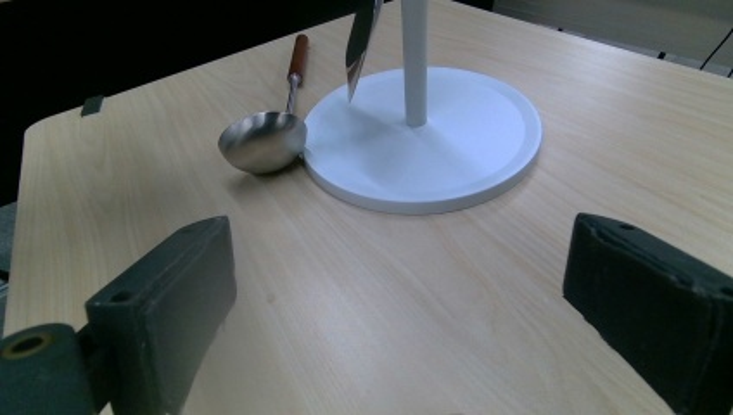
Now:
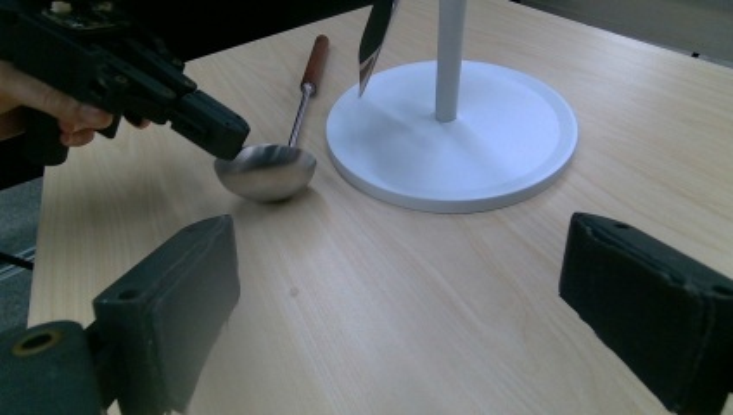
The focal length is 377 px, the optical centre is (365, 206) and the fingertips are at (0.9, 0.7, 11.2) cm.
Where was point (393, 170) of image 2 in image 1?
[367, 175]
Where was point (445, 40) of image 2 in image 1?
[409, 47]
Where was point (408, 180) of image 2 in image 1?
[381, 184]
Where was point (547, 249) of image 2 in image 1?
[514, 245]
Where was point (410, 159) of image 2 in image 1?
[383, 164]
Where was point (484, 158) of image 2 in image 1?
[454, 159]
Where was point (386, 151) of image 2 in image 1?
[361, 157]
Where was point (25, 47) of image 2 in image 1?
out of view
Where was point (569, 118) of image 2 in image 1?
[534, 118]
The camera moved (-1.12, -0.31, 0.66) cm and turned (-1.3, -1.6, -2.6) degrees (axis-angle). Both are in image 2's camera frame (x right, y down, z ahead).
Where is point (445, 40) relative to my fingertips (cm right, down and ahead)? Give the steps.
Same point in image 1: (409, 47)
Lens distortion: small
Corrected for the turn = (409, 47) rotated by (1.3, 1.6, 2.6) degrees = (428, 39)
Disparity in x = 428 − 445 = -17 px
Pixels from centre = 428 − 365 = 63 px
Depth = (focal length × move right − pixels from centre × move ahead) ÷ disparity = (377 × (-1.12) − 63 × 0.66) ÷ (-17) = (-422.24 − 41.58) ÷ (-17) = -463.82 ÷ (-17) = 27.3 cm
Right of the camera = (x − centre x) × depth ÷ focal length = (445 − 365) × 27.3 ÷ 377 = 5.8 cm
Down from the camera = (y − centre y) × depth ÷ focal length = (40 − 206) × 27.3 ÷ 377 = -12.0 cm
Offset = (right, down, depth) − fingertips = (5.8, -12.0, 27.3) − (0.9, 0.7, 11.2) = (4.9, -12.7, 16.1) cm
Between the fingers? no
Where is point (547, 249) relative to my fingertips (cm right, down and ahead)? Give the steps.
Same point in image 1: (514, 245)
Lens distortion: small
Corrected for the turn = (514, 245) rotated by (1.3, 1.6, 2.6) degrees = (524, 244)
Disparity in x = 524 − 547 = -23 px
Pixels from centre = 524 − 365 = 159 px
Depth = (focal length × move right − pixels from centre × move ahead) ÷ disparity = (377 × (-1.12) − 159 × 0.66) ÷ (-23) = (-422.24 − 104.94) ÷ (-23) = -527.18 ÷ (-23) = 22.9 cm
Right of the camera = (x − centre x) × depth ÷ focal length = (547 − 365) × 22.9 ÷ 377 = 11.1 cm
Down from the camera = (y − centre y) × depth ÷ focal length = (249 − 206) × 22.9 ÷ 377 = 2.6 cm
Offset = (right, down, depth) − fingertips = (11.1, 2.6, 22.9) − (0.9, 0.7, 11.2) = (10.2, 1.9, 11.7) cm
Between the fingers? no
